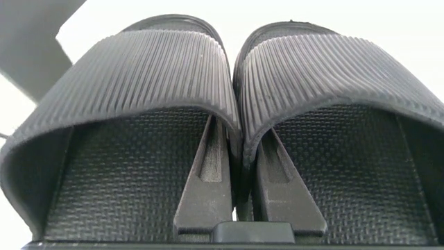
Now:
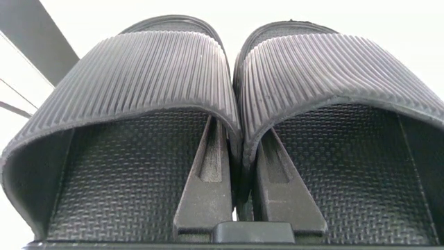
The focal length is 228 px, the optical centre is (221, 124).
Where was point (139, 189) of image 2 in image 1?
moved
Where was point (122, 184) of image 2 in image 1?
moved
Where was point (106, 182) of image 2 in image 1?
moved
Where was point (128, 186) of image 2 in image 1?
moved
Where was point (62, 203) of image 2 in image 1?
moved
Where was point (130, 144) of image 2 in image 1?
moved
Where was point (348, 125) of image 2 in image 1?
moved
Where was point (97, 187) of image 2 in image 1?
moved
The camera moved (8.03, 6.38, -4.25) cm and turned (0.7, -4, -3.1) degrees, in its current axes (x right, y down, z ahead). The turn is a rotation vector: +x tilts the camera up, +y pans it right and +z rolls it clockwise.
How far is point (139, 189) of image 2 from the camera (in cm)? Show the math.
In image 1: it moved, so can't triangulate
Estimated depth: about 10.0 cm
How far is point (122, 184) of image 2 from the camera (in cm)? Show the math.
In image 1: it moved, so can't triangulate
Estimated depth: about 10.0 cm
